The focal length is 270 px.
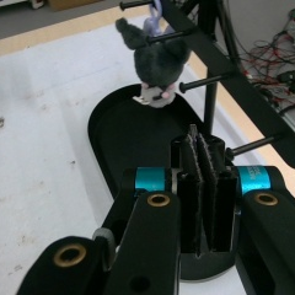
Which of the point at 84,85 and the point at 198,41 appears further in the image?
the point at 84,85

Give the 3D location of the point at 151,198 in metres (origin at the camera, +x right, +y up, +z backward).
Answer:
(0.001, -0.013, -0.070)

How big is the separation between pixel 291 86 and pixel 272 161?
1103mm

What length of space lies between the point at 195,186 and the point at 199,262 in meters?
0.257

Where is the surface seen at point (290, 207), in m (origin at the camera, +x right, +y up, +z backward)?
(0.036, -0.015, -0.064)

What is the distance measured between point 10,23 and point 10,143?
5.286ft

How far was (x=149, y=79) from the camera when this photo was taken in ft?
1.108

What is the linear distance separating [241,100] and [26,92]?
1.320 feet

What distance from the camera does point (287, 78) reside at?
1307mm

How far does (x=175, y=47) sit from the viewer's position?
1.008 ft

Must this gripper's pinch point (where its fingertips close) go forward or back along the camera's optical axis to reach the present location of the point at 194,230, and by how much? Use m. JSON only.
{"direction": "back", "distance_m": 0.031}

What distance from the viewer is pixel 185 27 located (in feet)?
0.815

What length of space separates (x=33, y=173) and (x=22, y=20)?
1679 mm

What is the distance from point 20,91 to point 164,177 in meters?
0.469

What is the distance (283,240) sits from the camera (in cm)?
5.4

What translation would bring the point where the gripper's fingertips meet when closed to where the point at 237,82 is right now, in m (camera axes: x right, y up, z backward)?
(0.052, 0.056, -0.088)

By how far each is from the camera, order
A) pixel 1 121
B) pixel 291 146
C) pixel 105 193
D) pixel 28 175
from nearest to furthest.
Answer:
pixel 291 146, pixel 105 193, pixel 28 175, pixel 1 121

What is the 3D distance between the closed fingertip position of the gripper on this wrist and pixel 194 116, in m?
0.282

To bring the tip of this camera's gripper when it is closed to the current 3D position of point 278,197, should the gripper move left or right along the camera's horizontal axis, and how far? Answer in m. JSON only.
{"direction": "right", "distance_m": 0.017}

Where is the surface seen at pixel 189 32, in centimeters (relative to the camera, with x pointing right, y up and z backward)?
(4.0, 10.6, -24.4)

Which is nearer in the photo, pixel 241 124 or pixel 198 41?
pixel 198 41

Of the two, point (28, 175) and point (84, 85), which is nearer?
point (28, 175)

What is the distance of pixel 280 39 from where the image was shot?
4.949 ft

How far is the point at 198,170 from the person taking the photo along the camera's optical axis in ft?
0.268

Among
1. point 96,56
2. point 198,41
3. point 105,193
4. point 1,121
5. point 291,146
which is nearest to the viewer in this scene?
point 291,146

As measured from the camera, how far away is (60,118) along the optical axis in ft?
1.447

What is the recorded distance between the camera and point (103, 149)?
400 mm
